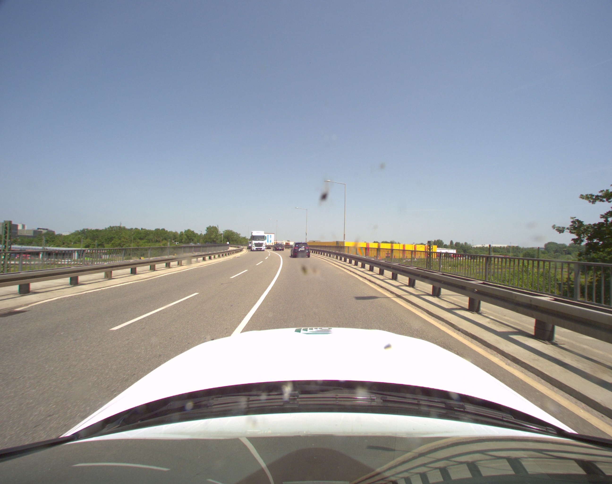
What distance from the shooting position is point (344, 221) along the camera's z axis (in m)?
27.6

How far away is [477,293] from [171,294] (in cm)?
772

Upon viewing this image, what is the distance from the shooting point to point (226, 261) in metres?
19.2

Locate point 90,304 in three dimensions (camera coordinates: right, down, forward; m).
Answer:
(-5.60, 1.60, 5.82)

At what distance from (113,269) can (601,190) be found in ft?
67.4

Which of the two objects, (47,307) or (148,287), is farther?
(148,287)

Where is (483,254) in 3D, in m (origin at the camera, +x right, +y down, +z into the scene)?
(5.90, 0.47, 7.79)

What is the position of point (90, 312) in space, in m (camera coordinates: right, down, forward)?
(-4.91, 1.58, 5.12)

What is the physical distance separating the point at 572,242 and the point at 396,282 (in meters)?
7.04

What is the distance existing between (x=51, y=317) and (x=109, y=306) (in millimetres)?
907

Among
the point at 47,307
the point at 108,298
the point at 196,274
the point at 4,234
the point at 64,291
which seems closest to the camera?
the point at 47,307

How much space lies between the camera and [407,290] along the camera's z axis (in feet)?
22.0

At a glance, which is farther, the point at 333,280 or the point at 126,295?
the point at 333,280

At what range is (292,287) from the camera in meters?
7.66

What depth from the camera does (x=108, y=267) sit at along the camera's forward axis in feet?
28.9

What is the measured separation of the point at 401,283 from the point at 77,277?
1235 cm

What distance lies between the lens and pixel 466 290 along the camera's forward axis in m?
4.47

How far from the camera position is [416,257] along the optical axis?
1227 cm

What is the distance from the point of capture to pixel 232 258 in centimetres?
2190

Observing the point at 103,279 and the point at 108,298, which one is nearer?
the point at 108,298

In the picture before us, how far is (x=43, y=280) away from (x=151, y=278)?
3.39 m

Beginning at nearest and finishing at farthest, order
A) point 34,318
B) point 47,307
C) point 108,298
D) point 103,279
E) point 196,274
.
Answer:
1. point 34,318
2. point 47,307
3. point 108,298
4. point 103,279
5. point 196,274

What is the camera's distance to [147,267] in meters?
12.6
